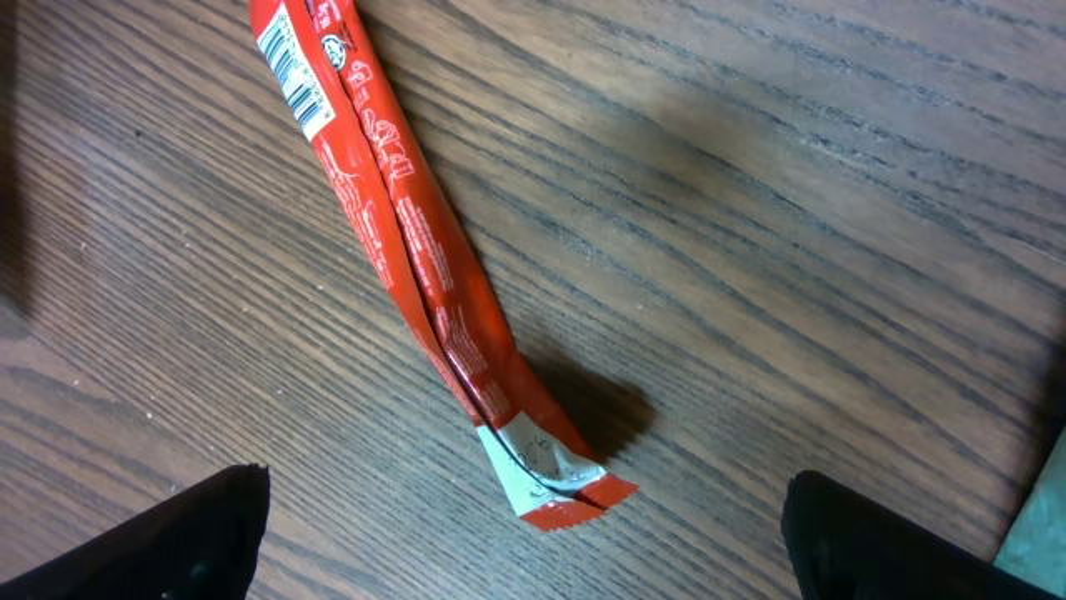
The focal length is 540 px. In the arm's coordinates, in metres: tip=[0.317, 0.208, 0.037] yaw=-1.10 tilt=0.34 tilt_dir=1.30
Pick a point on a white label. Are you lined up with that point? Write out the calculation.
White label: at (542, 472)
Going straight down, the gripper lands at: (562, 424)
Error right in the picture ~ -0.003 m
Error up in the picture ~ -0.008 m
Picture right, in the arm's axes = (cos(yaw), sin(yaw)) = (cos(-1.10), sin(-1.10)) = (0.454, -0.891)
Picture up, in the arm's axes = (-sin(yaw), cos(yaw)) = (0.891, 0.454)
Move = error right * picture right + error up * picture up = -0.003 * (0.454, -0.891) + (-0.008) * (0.891, 0.454) = (-0.008, -0.001) m
New position = tip + move = (0.317, 0.208) + (-0.008, -0.001) = (0.309, 0.207) m
Length of the move = sqrt((-0.008)**2 + (-0.001)**2) = 0.008 m
Lined up (within 0.02 m)? 0.008 < 0.02, so yes
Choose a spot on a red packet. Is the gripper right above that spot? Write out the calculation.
Red packet: at (312, 40)
Going straight down, the gripper lands at: (562, 424)
Error right in the picture ~ -0.063 m
Error up in the picture ~ 0.087 m
Picture right, in the arm's axes = (cos(yaw), sin(yaw)) = (cos(-1.10), sin(-1.10)) = (0.454, -0.891)
Picture up, in the arm's axes = (-sin(yaw), cos(yaw)) = (0.891, 0.454)
Move = error right * picture right + error up * picture up = -0.063 * (0.454, -0.891) + 0.087 * (0.891, 0.454) = (0.049, 0.096) m
New position = tip + move = (0.317, 0.208) + (0.049, 0.096) = (0.366, 0.304) m
Length of the move = sqrt(0.049**2 + 0.096**2) = 0.108 m
Lined up (within 0.02 m)? 0.108 >= 0.02, so no
